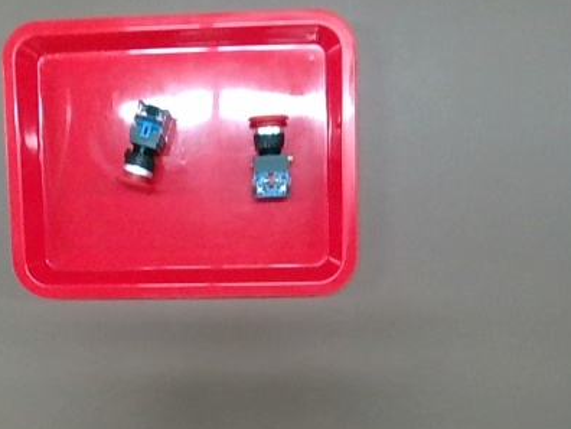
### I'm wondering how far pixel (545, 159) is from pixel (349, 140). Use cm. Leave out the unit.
19.5

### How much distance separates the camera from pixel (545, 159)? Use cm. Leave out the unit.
56.9

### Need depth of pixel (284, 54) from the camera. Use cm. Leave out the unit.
55.0

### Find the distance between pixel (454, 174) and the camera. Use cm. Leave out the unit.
56.5

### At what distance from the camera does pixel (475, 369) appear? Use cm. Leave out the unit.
57.2

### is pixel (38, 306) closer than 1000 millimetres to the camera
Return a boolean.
True

